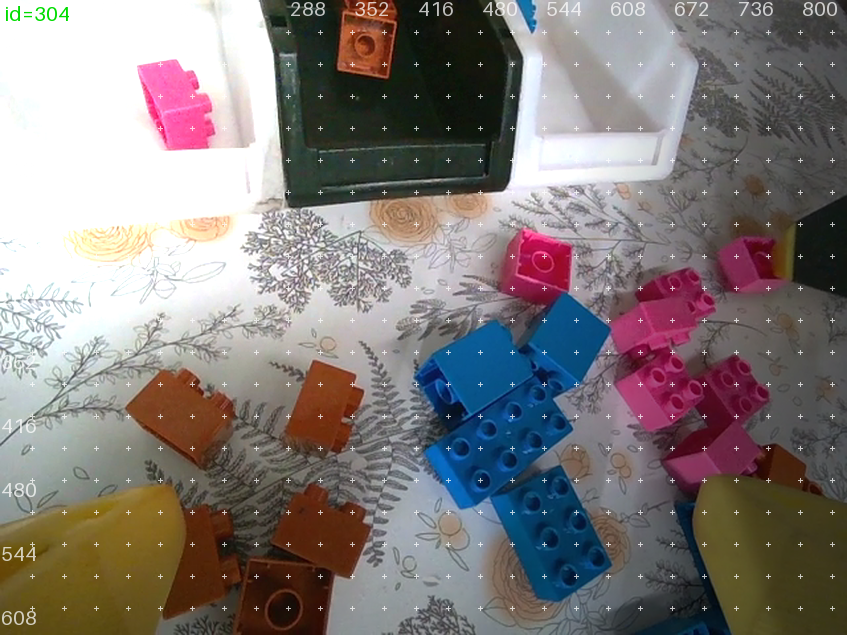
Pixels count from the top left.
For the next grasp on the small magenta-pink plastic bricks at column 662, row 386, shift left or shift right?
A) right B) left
A
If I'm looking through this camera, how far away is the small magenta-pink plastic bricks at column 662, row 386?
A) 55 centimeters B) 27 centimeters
B
